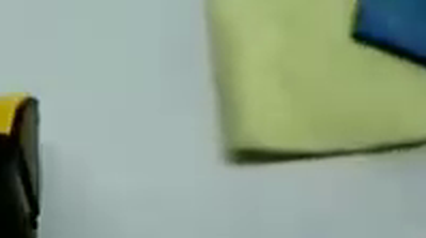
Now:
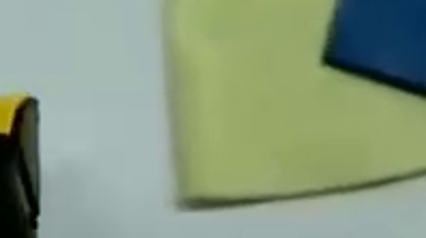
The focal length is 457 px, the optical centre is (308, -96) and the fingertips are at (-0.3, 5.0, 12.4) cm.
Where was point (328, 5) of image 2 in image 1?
out of view
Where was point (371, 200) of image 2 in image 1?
[396, 163]
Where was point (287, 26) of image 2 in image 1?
[317, 5]
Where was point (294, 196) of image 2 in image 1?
[329, 154]
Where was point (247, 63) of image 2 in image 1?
[282, 34]
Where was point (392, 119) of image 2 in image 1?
[413, 91]
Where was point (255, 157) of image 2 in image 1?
[295, 117]
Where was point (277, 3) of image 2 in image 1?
out of view
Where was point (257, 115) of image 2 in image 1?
[294, 80]
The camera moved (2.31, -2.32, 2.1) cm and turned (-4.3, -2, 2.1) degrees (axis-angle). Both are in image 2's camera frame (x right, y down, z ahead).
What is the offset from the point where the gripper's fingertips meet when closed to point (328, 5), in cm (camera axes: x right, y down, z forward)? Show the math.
Same point in image 1: out of view, so can't triangulate
Depth by eye ≈ 22.2 cm
Right of the camera = (x - centre x) · depth / focal length = (328 - 308) · 22.2 / 457 = 1.0 cm
Down from the camera = (y - centre y) · depth / focal length = (5 - (-96)) · 22.2 / 457 = 4.9 cm
Offset = (right, down, depth) - fingertips = (1.0, 4.9, 22.2) - (-0.3, 5.0, 12.4) = (1.3, -0.1, 9.8) cm
Between the fingers? no
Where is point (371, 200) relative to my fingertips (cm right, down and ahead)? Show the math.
Same point in image 1: (396, 163)
Lens distortion: too large to triangulate
Depth by eye ≈ 15.0 cm
Right of the camera ≈ 2.5 cm
Down from the camera ≈ 11.5 cm
Offset = (right, down, depth) - fingertips = (2.5, 11.5, 15.0) - (-0.3, 5.0, 12.4) = (2.8, 6.5, 2.6) cm
Between the fingers? no
